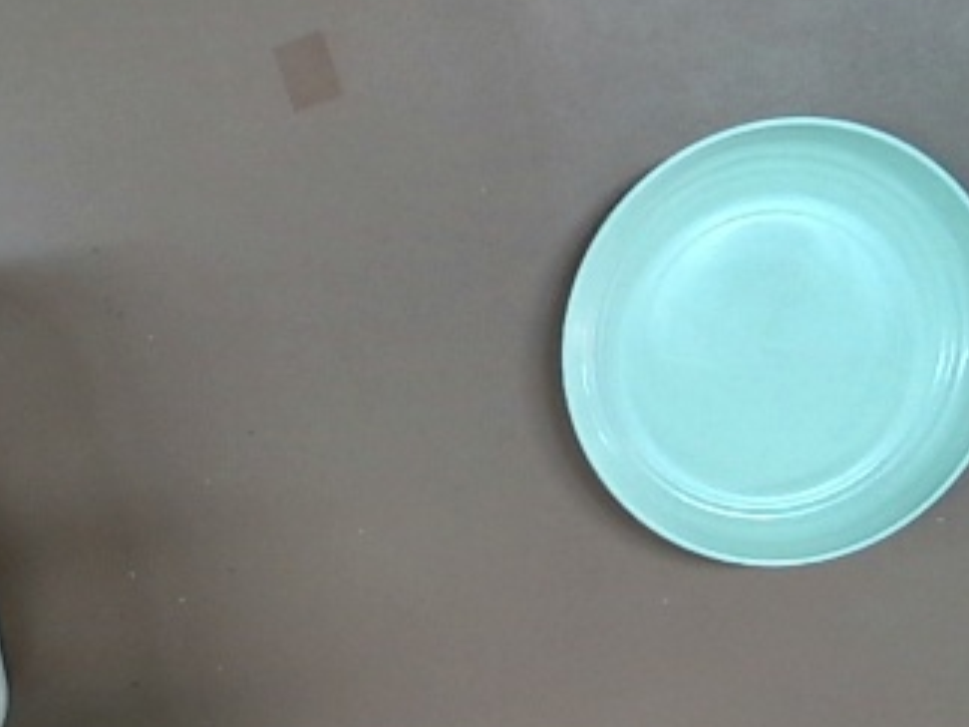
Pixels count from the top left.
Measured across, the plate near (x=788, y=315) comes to twenty centimetres.
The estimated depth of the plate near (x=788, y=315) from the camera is fifty-three centimetres.
